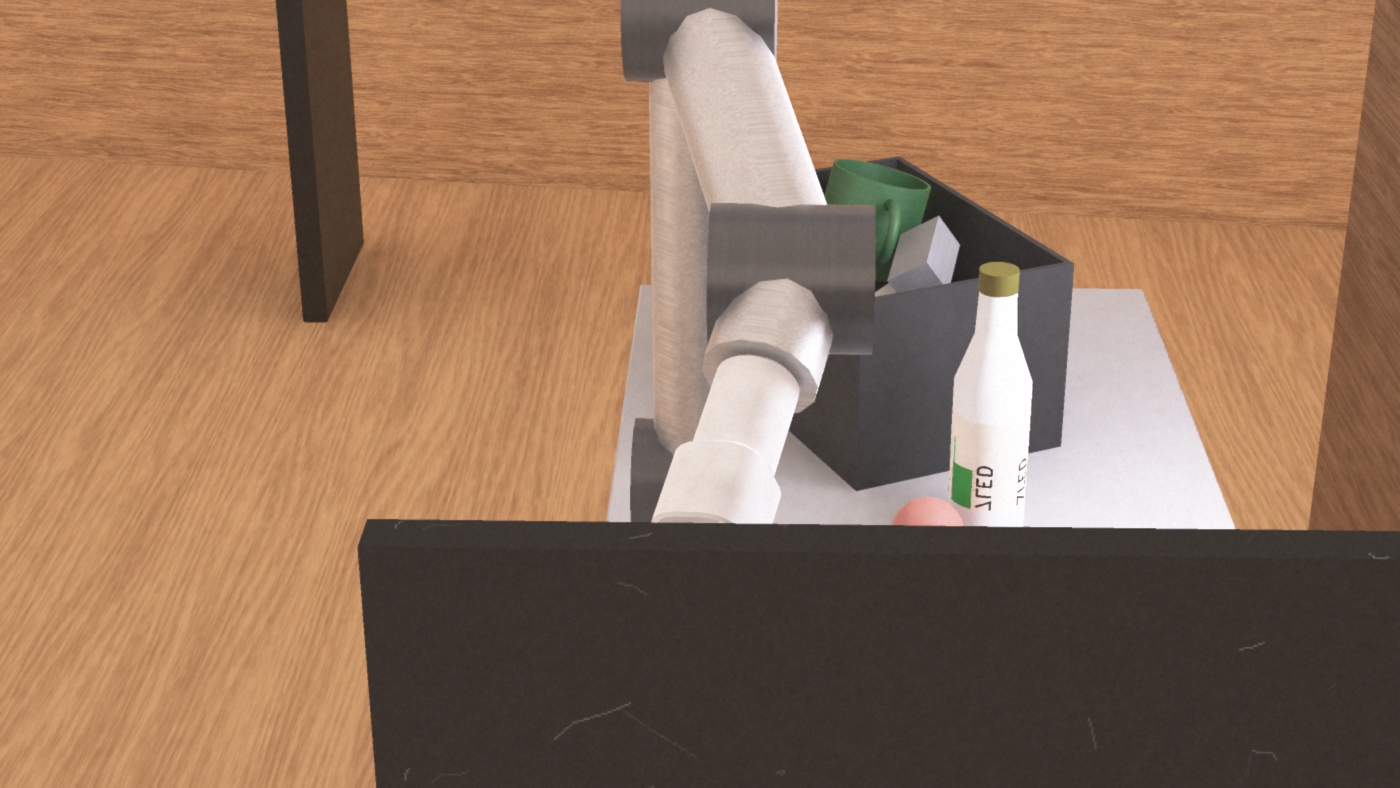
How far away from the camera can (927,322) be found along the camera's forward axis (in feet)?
5.970

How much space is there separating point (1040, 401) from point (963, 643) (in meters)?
1.151

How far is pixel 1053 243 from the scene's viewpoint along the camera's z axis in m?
4.677

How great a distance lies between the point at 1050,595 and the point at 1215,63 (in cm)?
405.7

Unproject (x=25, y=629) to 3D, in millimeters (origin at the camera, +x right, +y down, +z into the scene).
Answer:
(-990, 346, 3281)

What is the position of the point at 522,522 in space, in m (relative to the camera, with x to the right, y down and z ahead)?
(-0.062, 0.045, 0.778)

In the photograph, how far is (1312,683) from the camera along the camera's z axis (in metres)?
0.774

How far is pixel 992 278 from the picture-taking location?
1.674 metres

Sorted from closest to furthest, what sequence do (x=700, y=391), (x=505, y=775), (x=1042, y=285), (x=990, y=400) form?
1. (x=505, y=775)
2. (x=700, y=391)
3. (x=990, y=400)
4. (x=1042, y=285)

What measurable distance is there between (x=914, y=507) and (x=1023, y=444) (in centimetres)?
9.9

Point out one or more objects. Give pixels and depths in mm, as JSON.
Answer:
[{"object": "block", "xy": [924, 257], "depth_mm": 1883}]

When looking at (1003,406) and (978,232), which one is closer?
(1003,406)

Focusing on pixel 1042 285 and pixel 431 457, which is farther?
pixel 431 457

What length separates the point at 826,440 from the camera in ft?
6.210

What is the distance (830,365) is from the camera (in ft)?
6.099

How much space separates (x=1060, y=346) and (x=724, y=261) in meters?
0.768

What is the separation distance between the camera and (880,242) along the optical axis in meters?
1.960

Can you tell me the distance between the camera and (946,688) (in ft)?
2.557
